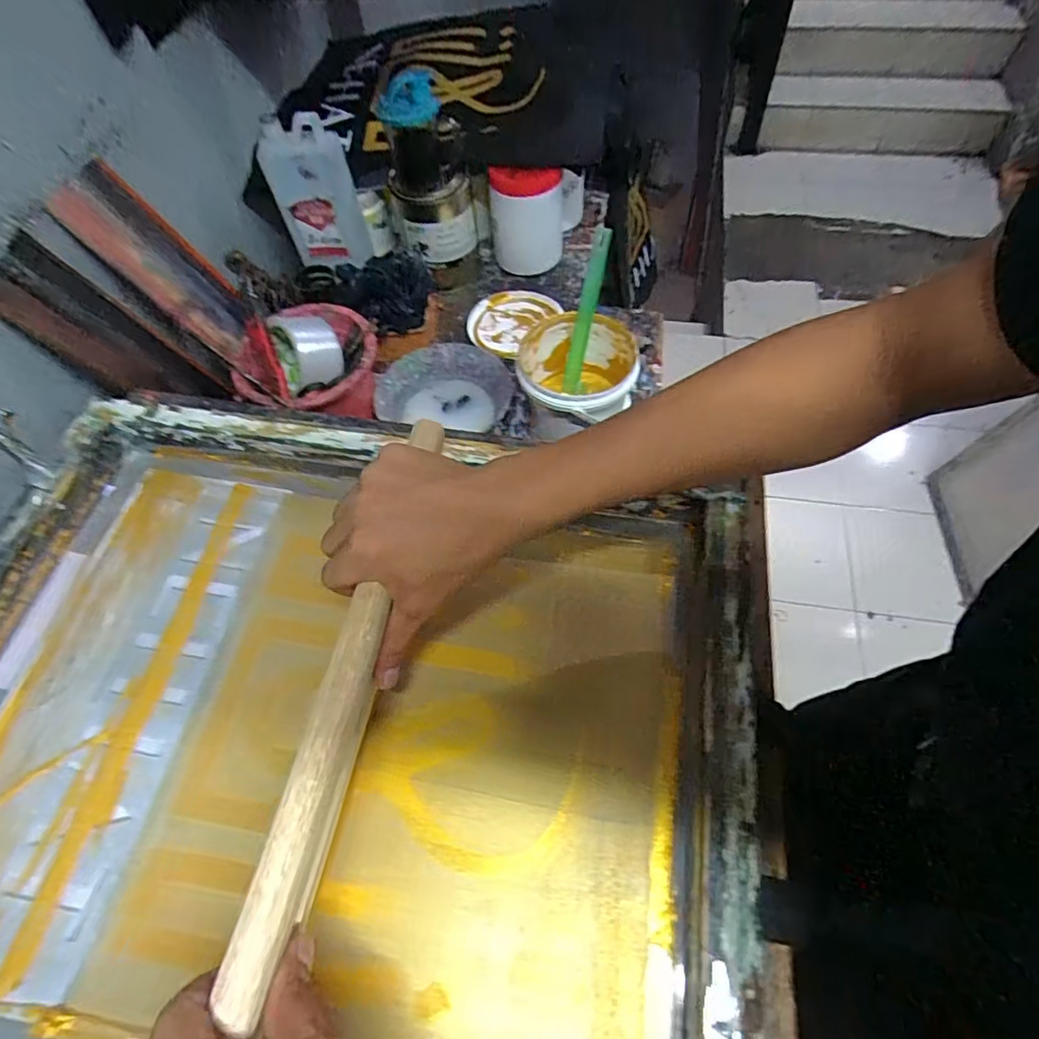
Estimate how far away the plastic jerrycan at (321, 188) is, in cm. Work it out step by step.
Edge pixels: (301, 112), (357, 266)
Actual span ≈ 22.7 cm
Span in pixels = √((357 − 301)² + (266 − 112)²) = 164 px
Focal length ≈ 580 px
Depth = focal length × actual span ÷ span in pixels = 580 × 22.7 ÷ 164 = 80.3 cm
